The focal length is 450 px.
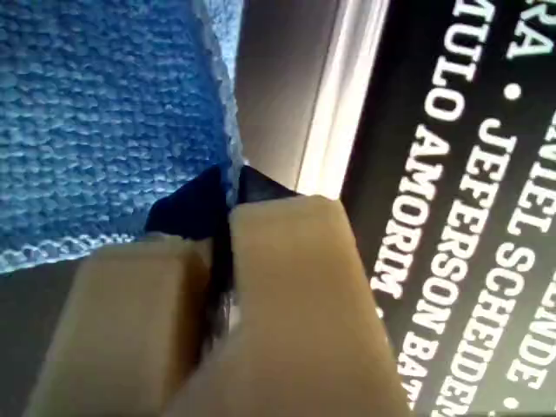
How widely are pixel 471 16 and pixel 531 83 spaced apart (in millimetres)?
64

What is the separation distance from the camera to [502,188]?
0.34m

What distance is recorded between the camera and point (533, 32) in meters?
0.30

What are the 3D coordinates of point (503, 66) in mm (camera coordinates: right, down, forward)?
(154, -115, 315)

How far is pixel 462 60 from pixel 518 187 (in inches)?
4.07

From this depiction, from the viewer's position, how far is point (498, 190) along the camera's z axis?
13.36 inches

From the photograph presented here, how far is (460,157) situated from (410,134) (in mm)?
42

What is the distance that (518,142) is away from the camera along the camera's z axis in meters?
0.33

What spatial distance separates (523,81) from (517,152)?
51 millimetres

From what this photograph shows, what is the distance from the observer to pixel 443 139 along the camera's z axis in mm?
343

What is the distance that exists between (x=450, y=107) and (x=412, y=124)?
0.03 meters

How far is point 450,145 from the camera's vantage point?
34.2 cm

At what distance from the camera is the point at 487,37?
31.3cm

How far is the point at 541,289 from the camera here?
0.35 metres

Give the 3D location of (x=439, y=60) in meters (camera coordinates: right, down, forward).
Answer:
(0.113, -0.124, 0.328)

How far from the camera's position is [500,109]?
1.061 feet

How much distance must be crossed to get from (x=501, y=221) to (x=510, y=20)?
145 millimetres

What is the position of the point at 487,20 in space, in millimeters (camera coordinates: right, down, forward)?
(141, -146, 310)
